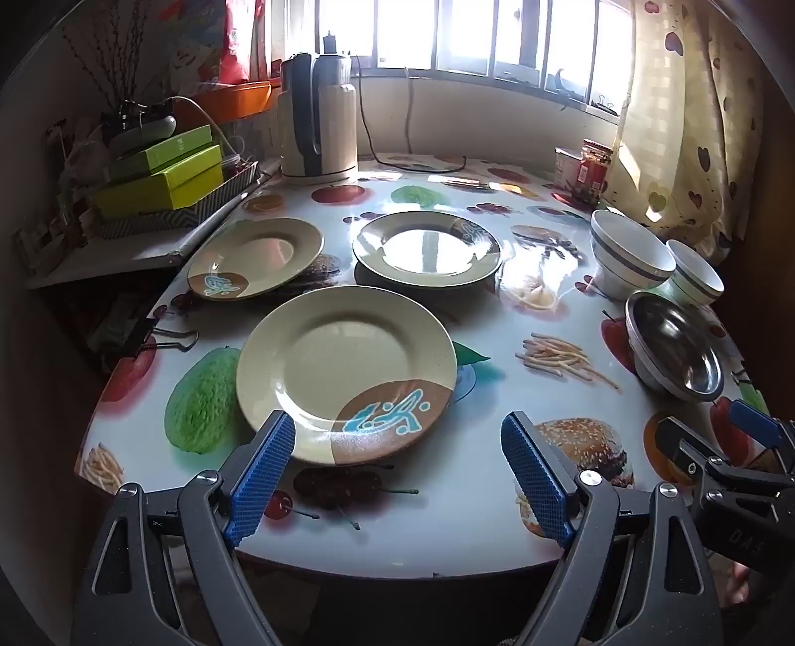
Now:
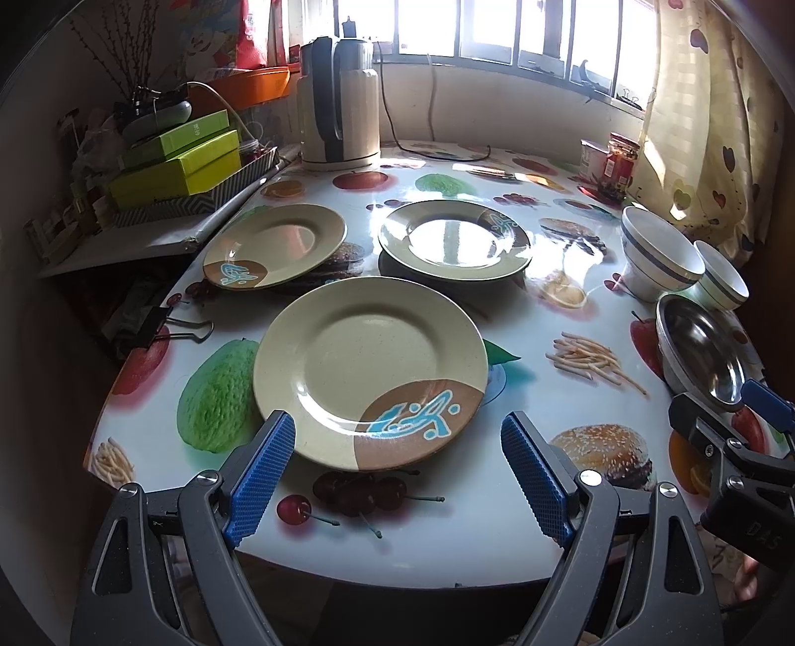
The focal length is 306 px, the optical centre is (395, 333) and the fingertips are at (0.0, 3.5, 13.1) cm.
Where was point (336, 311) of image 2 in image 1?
[313, 319]
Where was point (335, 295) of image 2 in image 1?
[311, 304]
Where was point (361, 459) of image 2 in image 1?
[338, 455]
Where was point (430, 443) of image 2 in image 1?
[402, 438]
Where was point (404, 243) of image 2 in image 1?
[379, 254]
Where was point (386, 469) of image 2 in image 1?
[361, 463]
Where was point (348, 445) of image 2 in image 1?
[325, 442]
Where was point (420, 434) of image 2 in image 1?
[393, 430]
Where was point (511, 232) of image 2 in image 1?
[481, 239]
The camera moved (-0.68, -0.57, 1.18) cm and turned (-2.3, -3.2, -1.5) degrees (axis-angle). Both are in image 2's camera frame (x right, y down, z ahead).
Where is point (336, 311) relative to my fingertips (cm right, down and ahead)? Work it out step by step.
Match in image 1: (313, 319)
Lens distortion: small
Corrected for the turn = (313, 319) rotated by (2.3, 3.2, 1.5) degrees = (331, 305)
Shift in y = 305 − 311 = -6 px, too small to triangulate
Estimated depth ≈ 22.1 cm
Right of the camera = (x − centre x) × depth ÷ focal length = (336 − 395) × 22.1 ÷ 306 = -4.3 cm
Down from the camera = (y − centre y) × depth ÷ focal length = (311 − 333) × 22.1 ÷ 306 = -1.6 cm
From the fingertips = (right, down, depth) − fingertips = (-4.3, -1.6, 22.1) − (0.0, 3.5, 13.1) = (-4.3, -5.1, 9.0) cm
Is that point where the fingertips would close? no
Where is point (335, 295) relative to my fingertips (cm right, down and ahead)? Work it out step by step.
Match in image 1: (311, 304)
Lens distortion: small
Corrected for the turn = (311, 304) rotated by (2.3, 3.2, 1.5) degrees = (330, 290)
Shift in x = 330 − 335 = -5 px, too small to triangulate
Estimated depth ≈ 22.6 cm
Right of the camera = (x − centre x) × depth ÷ focal length = (335 − 395) × 22.6 ÷ 306 = -4.4 cm
Down from the camera = (y − centre y) × depth ÷ focal length = (295 − 333) × 22.6 ÷ 306 = -2.8 cm
From the fingertips = (right, down, depth) − fingertips = (-4.4, -2.8, 22.6) − (0.0, 3.5, 13.1) = (-4.4, -6.3, 9.5) cm
Is that point where the fingertips would close? no
